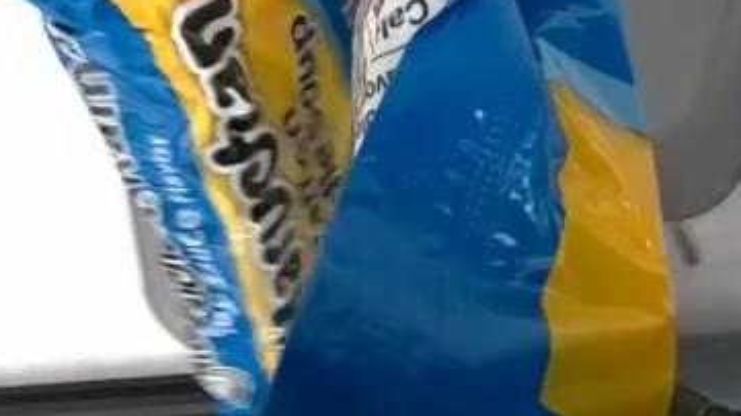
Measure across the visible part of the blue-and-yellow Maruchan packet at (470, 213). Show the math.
True span ≈ 3.3 cm
Endpoints: (347, 188), (662, 253)
Span in the image = √((662 − 347)² + (253 − 188)²) = 322 px
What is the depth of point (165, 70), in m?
0.10
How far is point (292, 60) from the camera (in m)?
0.11
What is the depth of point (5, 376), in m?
0.32
